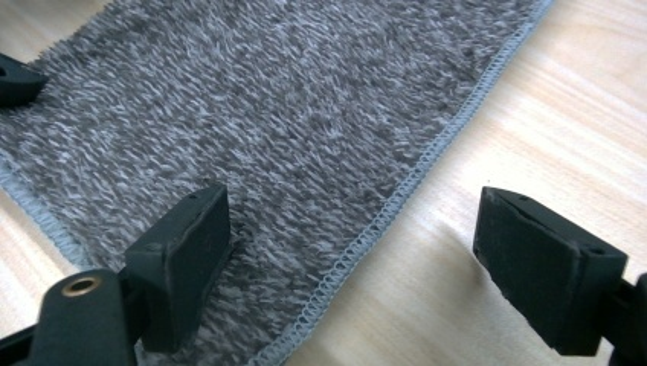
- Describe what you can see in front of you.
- A dark grey, fuzzy piece of cloth with blue-grey stitched edges lies on a light wood-grain surface. Two black gripper fingers reach in from the lower left and the right, and part of another black object shows at the left edge.
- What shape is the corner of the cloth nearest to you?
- It looks like a roughly square corner where two fairly straight edges meet.
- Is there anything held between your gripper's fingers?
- No, nothing appears to be gripped.
- I want to know how far the towel seen at (267, 98) is from point (261, 153).
- 2 centimeters
